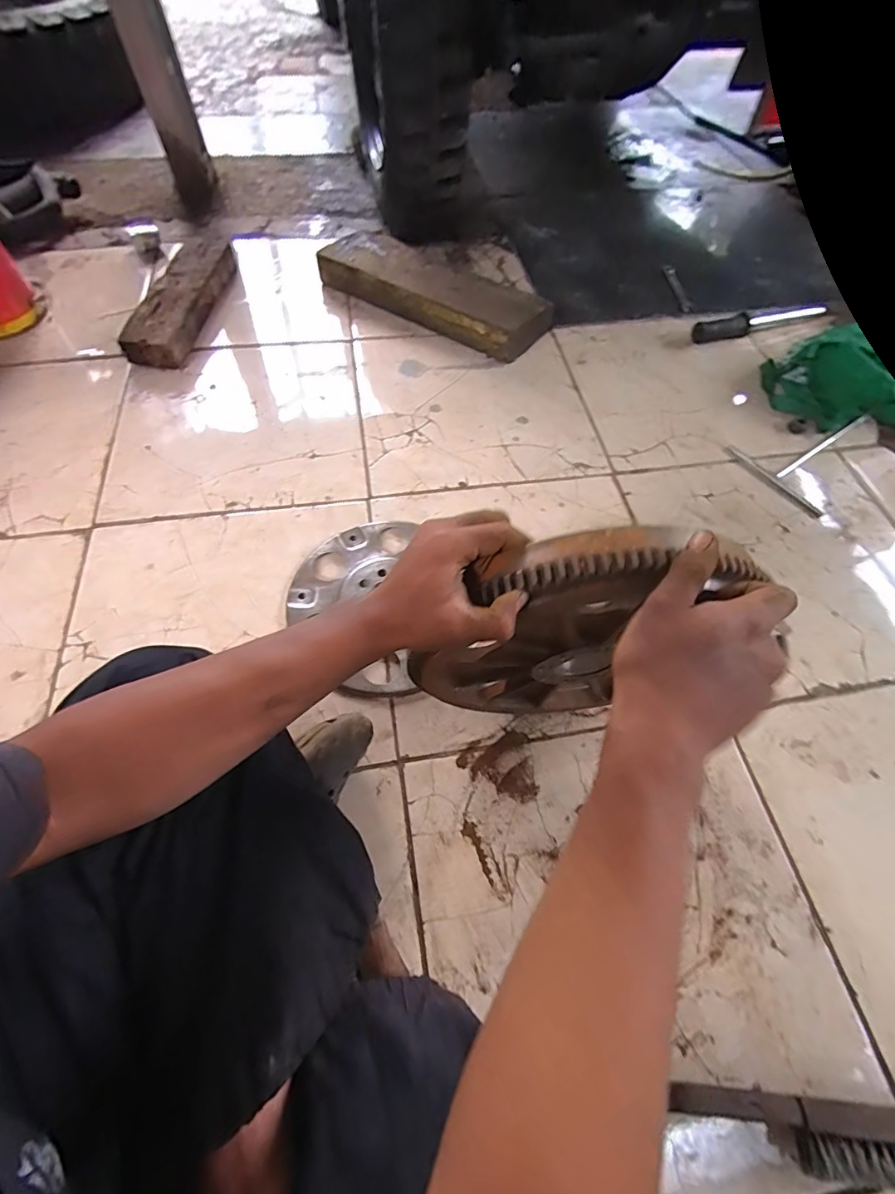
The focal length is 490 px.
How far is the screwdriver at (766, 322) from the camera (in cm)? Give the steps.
Edge pixels: (690, 336), (828, 306)
Real span parallel to the image plane ≈ 28.7 cm
Apparent span = √((828 - 690)² + (336 - 306)²) = 141 px
Distance = focal length · real span / apparent span = 490 · 28.7 / 141 = 99.7 cm
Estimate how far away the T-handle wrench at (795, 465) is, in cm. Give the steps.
Edge pixels: (726, 451), (868, 417)
Real span parallel to the image plane ≈ 25.3 cm
Apparent span = √((868 - 726)² + (451 - 417)²) = 146 px
Distance = focal length · real span / apparent span = 490 · 25.3 / 146 = 84.9 cm
